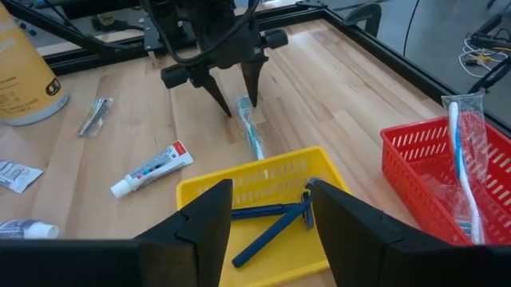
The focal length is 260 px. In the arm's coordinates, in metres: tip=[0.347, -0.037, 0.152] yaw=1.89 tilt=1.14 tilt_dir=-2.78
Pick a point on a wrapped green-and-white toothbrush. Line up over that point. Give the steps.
Wrapped green-and-white toothbrush: at (251, 136)
Spot straight below the gripper: (282, 277)
Gap right in the picture ~ -0.027 m
Gap up in the picture ~ 0.201 m
Picture right, in the arm's axes = (cos(yaw), sin(yaw)) = (cos(1.89), sin(1.89)) = (-0.314, 0.949)
Picture up, in the arm's axes = (-sin(yaw), cos(yaw)) = (-0.949, -0.314)
Move = gap right * picture right + gap up * picture up = -0.027 * (-0.314, 0.949) + 0.201 * (-0.949, -0.314) = (-0.182, -0.089) m
New position = tip + move = (0.347, -0.037) + (-0.182, -0.089) = (0.165, -0.126) m
Length of the move = sqrt((-0.182)**2 + (-0.089)**2) = 0.203 m
Already lined up (within 0.02 m)? 0.203 >= 0.02, so no
